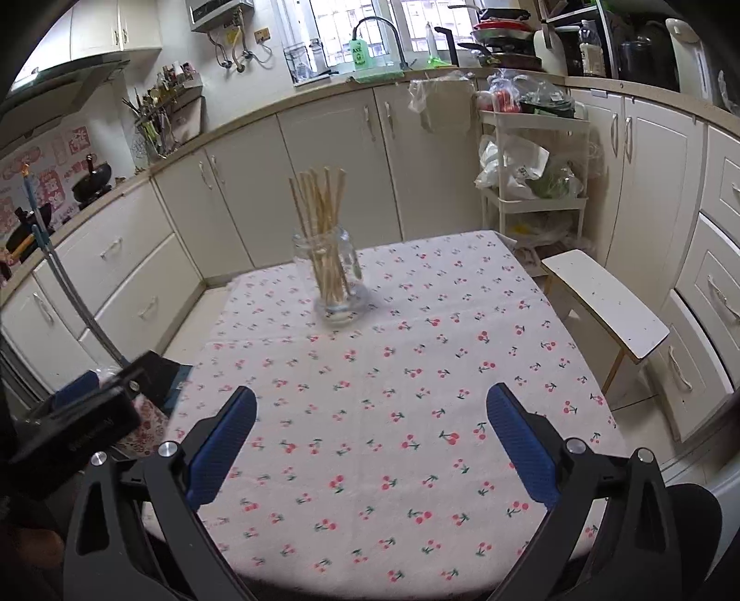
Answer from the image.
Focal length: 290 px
Prompt: Is the jar at [327, 264] wider than a width of 180mm? Reply YES or NO.
Response: NO

Prompt: Okay, so there's the cherry-print cloth at [373, 481]. Is the jar at [327, 264] farther from the camera than that, or closer?
Response: Farther

Prompt: With respect to the picture, does the jar at [327, 264] head down or up to reach the cherry-print cloth at [373, 481]?
Response: Down

